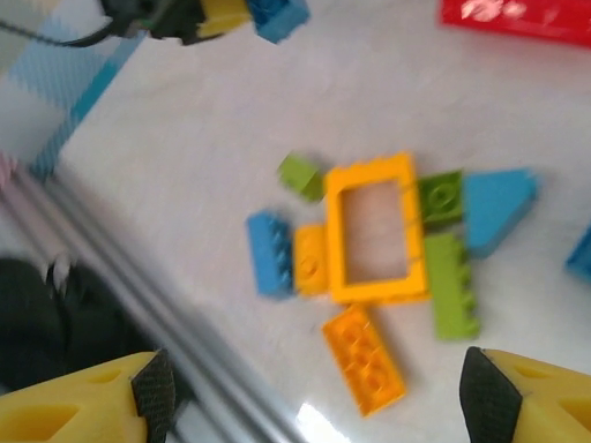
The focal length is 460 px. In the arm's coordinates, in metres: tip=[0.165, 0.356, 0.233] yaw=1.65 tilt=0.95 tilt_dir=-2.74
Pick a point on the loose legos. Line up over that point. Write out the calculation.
Loose legos: at (363, 358)
Spot straight below the gripper: (462, 396)
Offset right in the picture ≈ -0.057 m
Offset up in the picture ≈ 0.025 m
Picture right, in the arm's axes = (cos(yaw), sin(yaw)) = (cos(1.65), sin(1.65)) = (-0.079, 0.997)
Picture up, in the arm's axes = (-sin(yaw), cos(yaw)) = (-0.997, -0.079)
Move = offset right · picture right + offset up · picture up = -0.057 · (-0.079, 0.997) + 0.025 · (-0.997, -0.079) = (-0.020, -0.059) m
Goal = tip + move = (0.165, 0.356) + (-0.020, -0.059) = (0.145, 0.297) m
Length of the move = √((-0.020)² + (-0.059)²) = 0.062 m
Lined up to begin with (within 0.02 m)? 0.062 ≥ 0.02, so no
